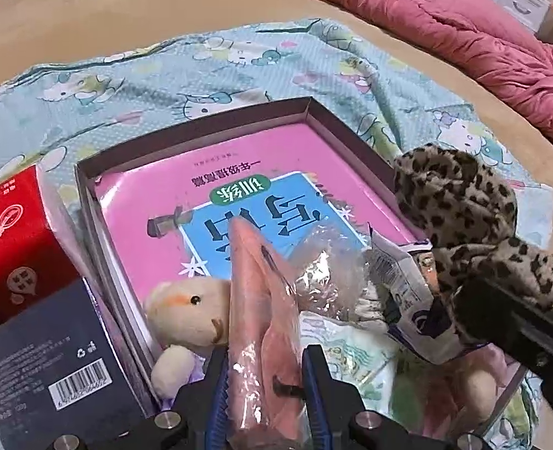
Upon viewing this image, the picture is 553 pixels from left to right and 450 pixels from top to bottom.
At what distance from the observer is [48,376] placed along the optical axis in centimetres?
10.7

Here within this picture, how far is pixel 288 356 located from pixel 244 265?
3.6 cm

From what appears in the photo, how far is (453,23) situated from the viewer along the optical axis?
53.5 cm

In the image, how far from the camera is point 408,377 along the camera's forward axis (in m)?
0.16

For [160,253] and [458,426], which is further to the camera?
[160,253]

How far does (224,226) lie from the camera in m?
0.24

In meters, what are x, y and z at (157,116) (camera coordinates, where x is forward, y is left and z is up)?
(0.323, 0.121, 0.115)

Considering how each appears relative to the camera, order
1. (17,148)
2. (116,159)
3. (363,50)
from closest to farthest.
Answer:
(116,159)
(17,148)
(363,50)

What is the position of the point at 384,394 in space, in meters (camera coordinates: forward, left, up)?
(0.129, -0.048, -0.073)

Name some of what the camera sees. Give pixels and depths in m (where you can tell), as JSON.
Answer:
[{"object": "crumpled snack wrapper", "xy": [411, 302], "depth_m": 0.169}, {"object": "scrunchie", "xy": [453, 203], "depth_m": 0.108}, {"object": "round tan bed", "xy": [109, 10], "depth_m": 0.545}, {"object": "pink quilt", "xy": [438, 16], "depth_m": 0.559}, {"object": "clear plastic bag", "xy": [262, 324]}, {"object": "pink book", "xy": [185, 203], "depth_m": 0.244}]

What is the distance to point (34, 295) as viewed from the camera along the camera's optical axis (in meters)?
0.13

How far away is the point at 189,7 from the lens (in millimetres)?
559

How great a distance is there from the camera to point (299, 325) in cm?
13.3

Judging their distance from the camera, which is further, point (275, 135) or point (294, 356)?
point (275, 135)

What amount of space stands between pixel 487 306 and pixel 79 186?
242mm

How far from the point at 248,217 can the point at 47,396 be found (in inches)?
7.01

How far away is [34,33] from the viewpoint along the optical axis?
1.550ft

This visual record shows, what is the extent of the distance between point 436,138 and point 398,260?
0.24 metres
